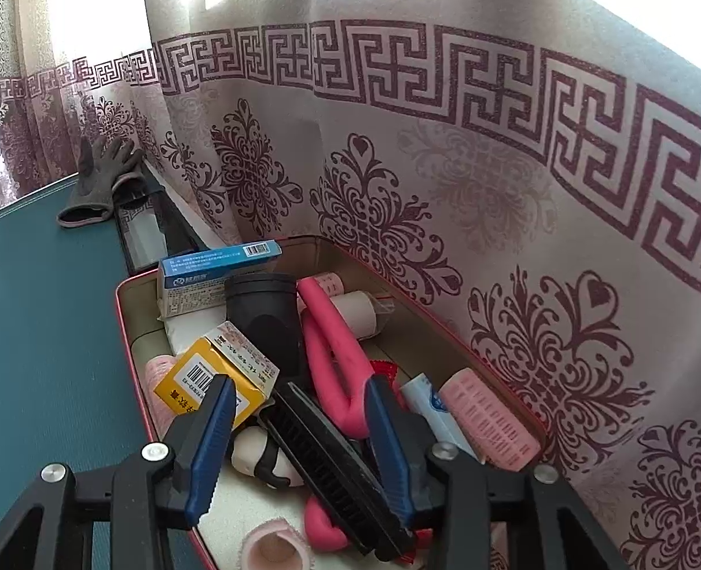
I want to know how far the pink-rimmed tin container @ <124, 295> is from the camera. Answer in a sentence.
The estimated depth of the pink-rimmed tin container @ <124, 295> from the camera is 209 mm.

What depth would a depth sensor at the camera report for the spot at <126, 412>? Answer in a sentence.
The spot at <126, 412> appears at a camera distance of 201 mm.

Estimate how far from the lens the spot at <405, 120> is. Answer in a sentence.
The spot at <405, 120> has a depth from the camera of 166 mm.

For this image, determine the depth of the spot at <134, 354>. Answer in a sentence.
Relative to the camera, the spot at <134, 354> sits at a depth of 225 mm.

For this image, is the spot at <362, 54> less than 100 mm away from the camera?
No.

